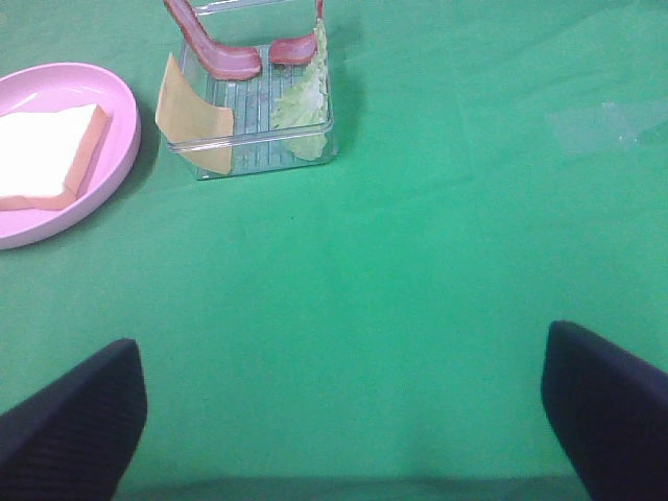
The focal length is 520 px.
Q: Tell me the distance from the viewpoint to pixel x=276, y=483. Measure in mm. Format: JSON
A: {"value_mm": 306}
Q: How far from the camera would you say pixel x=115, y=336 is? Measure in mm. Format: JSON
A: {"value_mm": 372}
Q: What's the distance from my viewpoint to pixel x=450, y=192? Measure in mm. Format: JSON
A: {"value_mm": 404}
